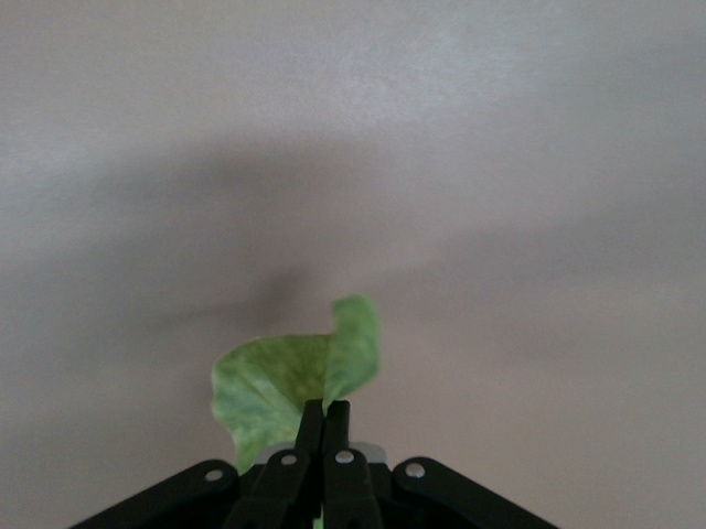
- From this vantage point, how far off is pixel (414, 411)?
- 32 centimetres
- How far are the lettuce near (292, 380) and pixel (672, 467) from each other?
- 35 centimetres
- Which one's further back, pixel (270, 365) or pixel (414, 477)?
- pixel (270, 365)
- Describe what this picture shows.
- A black gripper with metal screws pinches a curled green leaf in front of a plain, blurry greyish surface with soft shadows.
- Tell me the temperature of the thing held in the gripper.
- I can't tell its temperature from a photo.
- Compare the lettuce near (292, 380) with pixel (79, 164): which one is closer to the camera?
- the lettuce near (292, 380)
